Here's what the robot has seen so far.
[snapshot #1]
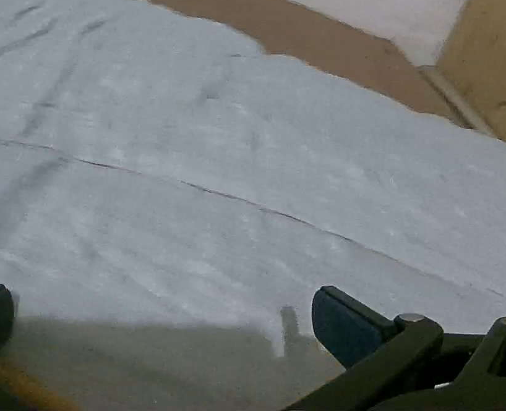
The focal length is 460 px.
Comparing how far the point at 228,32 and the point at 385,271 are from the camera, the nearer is the point at 385,271.
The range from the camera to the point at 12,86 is 25.1cm.
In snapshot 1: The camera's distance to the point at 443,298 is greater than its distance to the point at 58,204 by 6.3cm.
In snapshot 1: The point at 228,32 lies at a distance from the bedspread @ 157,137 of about 22.1cm.
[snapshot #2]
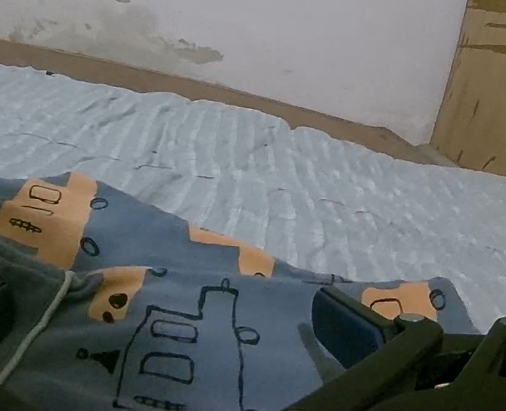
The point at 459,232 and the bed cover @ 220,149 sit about 23.5cm from each other.
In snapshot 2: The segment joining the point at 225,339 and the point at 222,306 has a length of 1.9cm.
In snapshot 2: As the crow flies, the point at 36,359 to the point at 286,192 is 26.3cm.
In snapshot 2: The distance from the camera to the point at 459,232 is 40.0cm.
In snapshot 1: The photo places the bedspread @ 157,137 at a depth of 26.1cm.
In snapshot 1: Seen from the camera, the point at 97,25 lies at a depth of 35.5cm.
